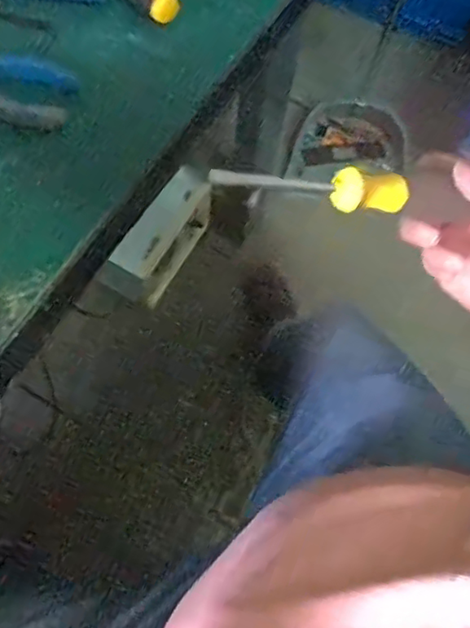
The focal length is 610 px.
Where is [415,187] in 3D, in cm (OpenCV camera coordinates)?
(11.7, -8.2, 39.4)

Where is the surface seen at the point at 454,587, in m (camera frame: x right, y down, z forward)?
(0.096, 0.119, 0.271)

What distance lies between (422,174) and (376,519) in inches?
8.43

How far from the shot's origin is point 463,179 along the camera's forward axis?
36.4cm

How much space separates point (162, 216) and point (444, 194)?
2.746 feet

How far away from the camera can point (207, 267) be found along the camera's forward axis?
2.769 ft

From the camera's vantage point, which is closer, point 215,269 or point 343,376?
point 343,376

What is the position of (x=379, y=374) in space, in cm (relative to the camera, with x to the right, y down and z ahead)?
(15.2, 6.3, 64.2)

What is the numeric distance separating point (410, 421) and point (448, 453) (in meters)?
0.05

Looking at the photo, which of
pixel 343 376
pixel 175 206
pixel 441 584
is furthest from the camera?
pixel 175 206

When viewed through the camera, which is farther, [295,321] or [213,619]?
[295,321]

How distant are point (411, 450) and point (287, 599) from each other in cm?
29.7

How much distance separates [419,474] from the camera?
0.46 m

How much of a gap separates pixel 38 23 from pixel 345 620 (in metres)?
0.46

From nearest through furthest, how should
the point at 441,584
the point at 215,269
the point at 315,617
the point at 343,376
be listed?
the point at 441,584 < the point at 315,617 < the point at 343,376 < the point at 215,269

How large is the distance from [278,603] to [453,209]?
0.865 feet

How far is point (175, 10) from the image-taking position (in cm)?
45.7

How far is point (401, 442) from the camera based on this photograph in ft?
1.98

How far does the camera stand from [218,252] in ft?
2.72

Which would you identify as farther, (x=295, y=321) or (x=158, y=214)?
(x=158, y=214)

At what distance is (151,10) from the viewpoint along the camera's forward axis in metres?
0.46

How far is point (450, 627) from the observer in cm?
26.2

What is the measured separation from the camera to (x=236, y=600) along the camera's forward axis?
360 millimetres
